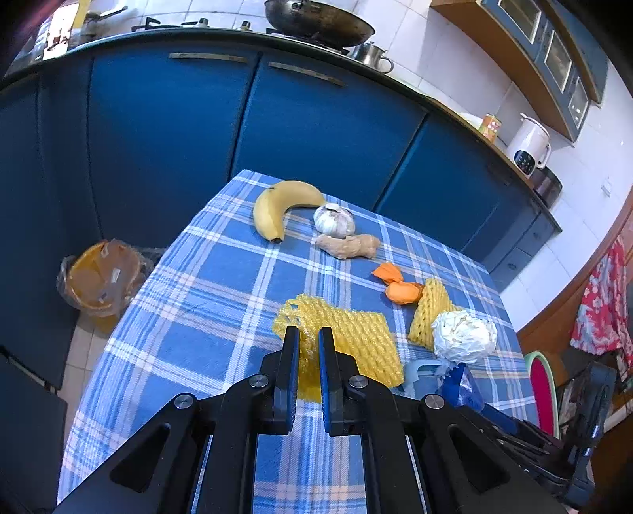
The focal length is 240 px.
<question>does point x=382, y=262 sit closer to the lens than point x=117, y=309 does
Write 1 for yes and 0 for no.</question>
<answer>1</answer>
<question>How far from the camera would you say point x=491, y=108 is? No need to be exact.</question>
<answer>approximately 82 cm</answer>
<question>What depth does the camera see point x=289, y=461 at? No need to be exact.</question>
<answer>approximately 13 cm</answer>
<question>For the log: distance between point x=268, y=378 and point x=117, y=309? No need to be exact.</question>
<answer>approximately 57 cm</answer>
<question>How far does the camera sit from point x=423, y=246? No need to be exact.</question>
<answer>approximately 40 cm</answer>
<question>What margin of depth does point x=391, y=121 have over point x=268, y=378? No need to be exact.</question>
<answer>approximately 37 cm</answer>
